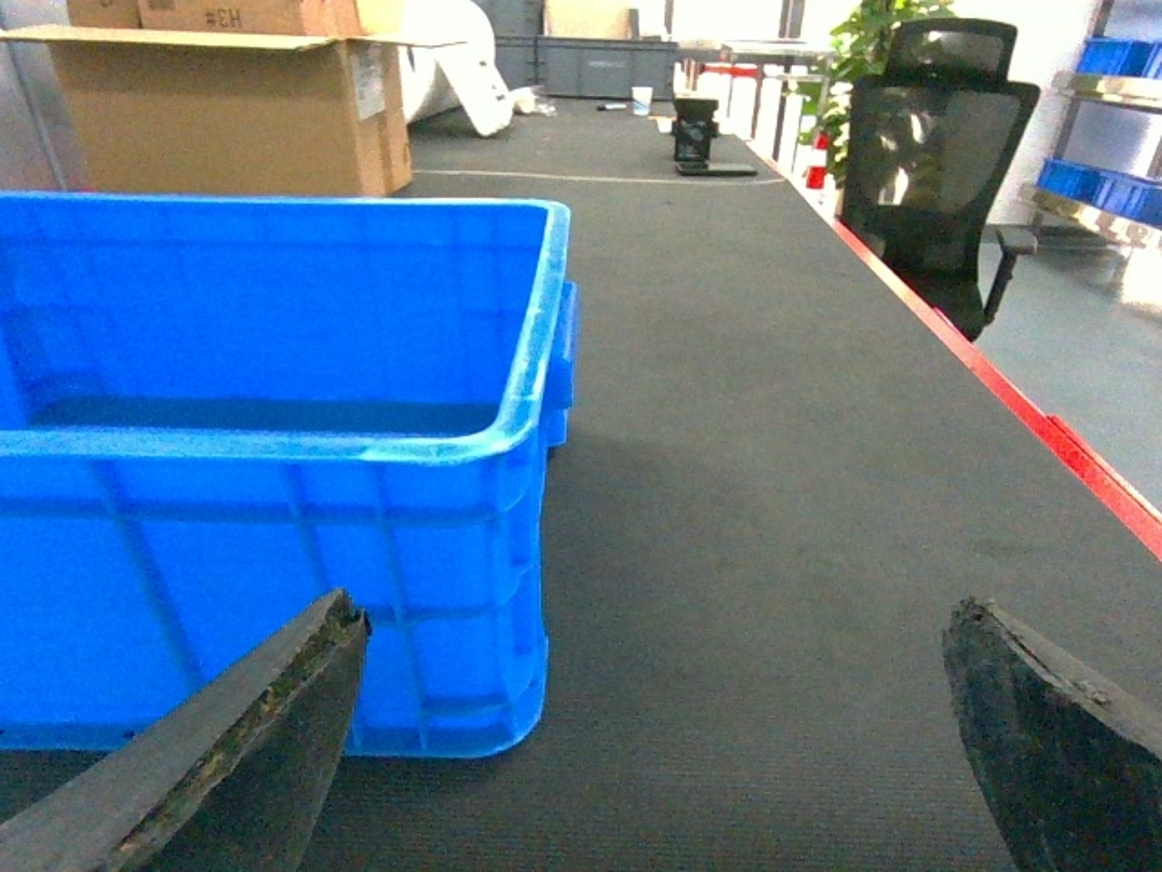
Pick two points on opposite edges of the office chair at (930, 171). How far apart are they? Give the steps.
Real size ≈ 43.1 cm
Edge pixels: (848, 159), (1001, 182)
Apparent size = √((1001 − 848)² + (182 − 159)²) = 155 px
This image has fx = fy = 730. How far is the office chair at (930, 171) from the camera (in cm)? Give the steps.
Distance = focal length × real size / apparent size = 730 × 43.1 / 155 = 203.0 cm
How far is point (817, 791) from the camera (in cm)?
31.6
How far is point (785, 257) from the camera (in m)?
1.02
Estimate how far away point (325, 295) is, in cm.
52.4
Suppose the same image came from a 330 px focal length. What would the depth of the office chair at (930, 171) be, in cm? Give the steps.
Distance = focal length × real size / apparent size = 330 × 43.1 / 155 = 91.8 cm
